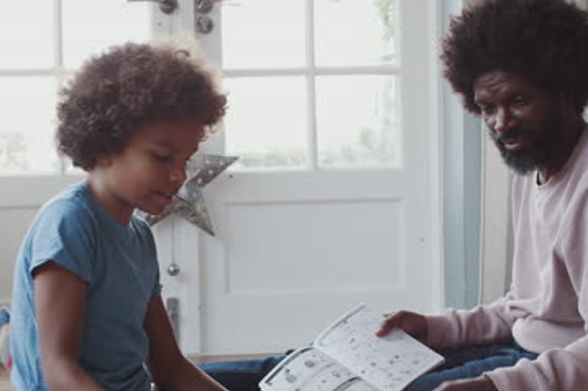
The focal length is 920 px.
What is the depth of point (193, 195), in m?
2.869
